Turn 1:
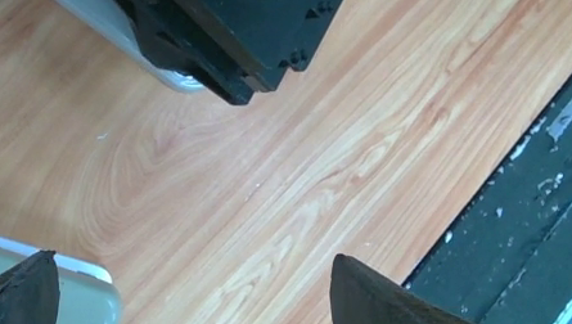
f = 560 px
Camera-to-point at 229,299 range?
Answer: roughly 30.8 cm
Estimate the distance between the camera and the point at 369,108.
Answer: roughly 34.4 cm
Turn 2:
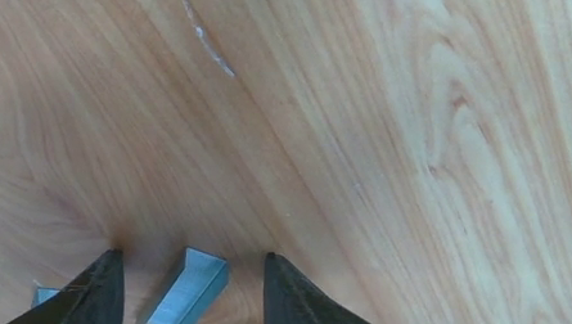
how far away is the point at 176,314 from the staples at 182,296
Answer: roughly 0.9 cm
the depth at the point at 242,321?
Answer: roughly 16.5 cm
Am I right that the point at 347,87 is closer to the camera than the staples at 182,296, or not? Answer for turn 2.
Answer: yes
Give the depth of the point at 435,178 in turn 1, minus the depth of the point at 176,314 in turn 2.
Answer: 21.1 cm
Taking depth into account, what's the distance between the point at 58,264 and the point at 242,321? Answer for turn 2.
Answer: roughly 5.7 cm
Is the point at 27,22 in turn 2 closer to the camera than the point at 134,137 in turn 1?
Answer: yes
